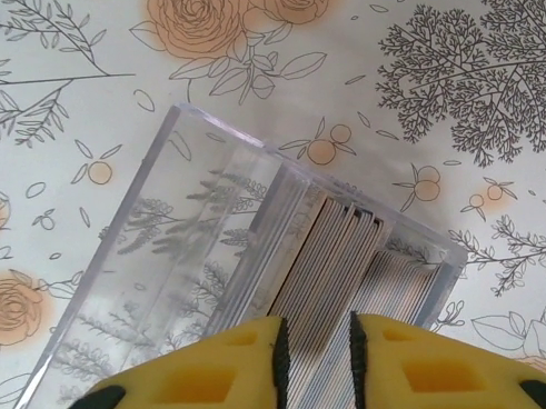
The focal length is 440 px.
> what depth is the credit cards at (339, 248) at
Give it in inches. Round it.
Around 5 inches.
